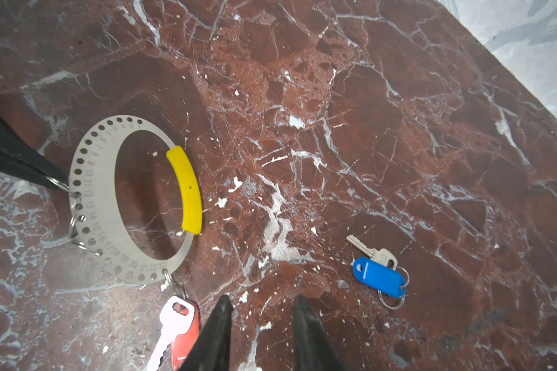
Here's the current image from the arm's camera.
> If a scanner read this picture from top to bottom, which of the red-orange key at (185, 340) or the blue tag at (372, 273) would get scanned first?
the blue tag
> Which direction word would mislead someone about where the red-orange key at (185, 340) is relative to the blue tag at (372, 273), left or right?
right
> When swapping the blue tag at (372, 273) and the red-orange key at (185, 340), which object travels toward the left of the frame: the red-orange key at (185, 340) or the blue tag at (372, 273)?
the blue tag
